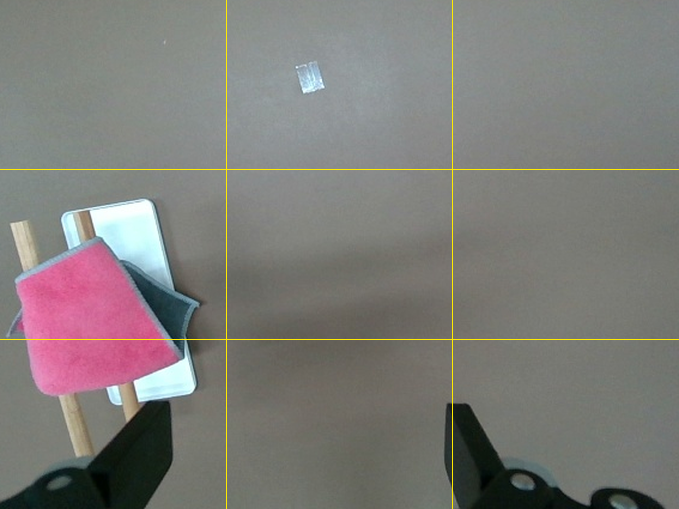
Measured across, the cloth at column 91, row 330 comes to 154 mm.
